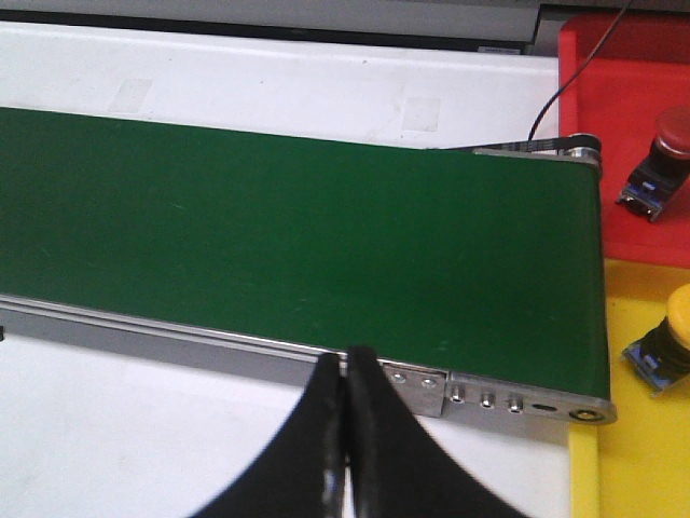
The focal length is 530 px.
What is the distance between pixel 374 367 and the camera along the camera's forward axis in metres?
0.102

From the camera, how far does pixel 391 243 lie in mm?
309

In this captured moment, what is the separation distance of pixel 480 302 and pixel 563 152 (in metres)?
0.122

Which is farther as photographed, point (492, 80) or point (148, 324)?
point (492, 80)

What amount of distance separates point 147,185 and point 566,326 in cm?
26.8

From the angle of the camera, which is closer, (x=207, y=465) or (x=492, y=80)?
(x=207, y=465)

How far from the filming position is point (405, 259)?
0.302 m

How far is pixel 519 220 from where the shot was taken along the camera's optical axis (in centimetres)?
30.9

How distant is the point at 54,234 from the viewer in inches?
13.24

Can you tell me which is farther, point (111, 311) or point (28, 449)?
point (28, 449)

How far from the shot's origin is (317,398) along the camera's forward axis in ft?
0.295

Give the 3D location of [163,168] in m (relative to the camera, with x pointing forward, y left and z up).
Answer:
(0.358, 0.120, 0.052)

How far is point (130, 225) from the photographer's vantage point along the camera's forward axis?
13.18 inches

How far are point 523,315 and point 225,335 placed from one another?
15.8 centimetres

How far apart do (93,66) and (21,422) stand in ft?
1.158

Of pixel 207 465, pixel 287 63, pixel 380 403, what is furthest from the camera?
pixel 287 63

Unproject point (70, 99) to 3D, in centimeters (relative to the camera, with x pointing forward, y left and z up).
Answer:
(51.2, 25.9, 14.0)

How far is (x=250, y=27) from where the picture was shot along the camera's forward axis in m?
0.538

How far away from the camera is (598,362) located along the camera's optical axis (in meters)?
0.261

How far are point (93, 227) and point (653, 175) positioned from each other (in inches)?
14.31

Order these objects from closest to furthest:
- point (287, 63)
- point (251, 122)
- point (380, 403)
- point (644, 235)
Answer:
1. point (380, 403)
2. point (644, 235)
3. point (251, 122)
4. point (287, 63)

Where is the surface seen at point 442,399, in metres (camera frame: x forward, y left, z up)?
(0.295, -0.056, -0.085)

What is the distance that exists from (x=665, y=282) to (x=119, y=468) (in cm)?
35.6
